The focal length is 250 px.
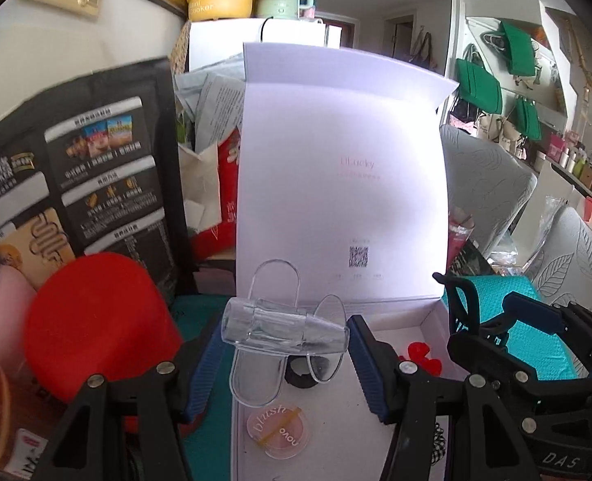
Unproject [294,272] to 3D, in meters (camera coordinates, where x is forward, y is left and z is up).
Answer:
(0.215, 0.001, -0.028)

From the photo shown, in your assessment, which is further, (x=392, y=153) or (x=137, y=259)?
(x=392, y=153)

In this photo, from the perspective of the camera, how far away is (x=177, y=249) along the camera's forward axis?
236 mm

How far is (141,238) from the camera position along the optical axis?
0.189m

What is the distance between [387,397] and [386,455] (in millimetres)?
178

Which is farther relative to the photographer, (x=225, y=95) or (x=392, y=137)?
(x=225, y=95)

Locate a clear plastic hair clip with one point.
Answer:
(281,332)

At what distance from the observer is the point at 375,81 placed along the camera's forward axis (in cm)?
20.9

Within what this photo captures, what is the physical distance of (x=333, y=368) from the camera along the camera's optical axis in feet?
0.585

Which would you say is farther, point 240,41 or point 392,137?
point 240,41

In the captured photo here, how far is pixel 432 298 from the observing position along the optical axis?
0.788 ft

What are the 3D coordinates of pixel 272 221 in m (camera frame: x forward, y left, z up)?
(0.218, 0.020, 0.016)

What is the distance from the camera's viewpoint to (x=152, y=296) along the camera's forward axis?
11.6cm

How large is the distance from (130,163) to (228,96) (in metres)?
0.240

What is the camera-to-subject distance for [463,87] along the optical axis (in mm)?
1171

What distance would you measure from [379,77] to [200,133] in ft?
1.011

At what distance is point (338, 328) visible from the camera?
0.346 feet

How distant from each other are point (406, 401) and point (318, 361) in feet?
0.414
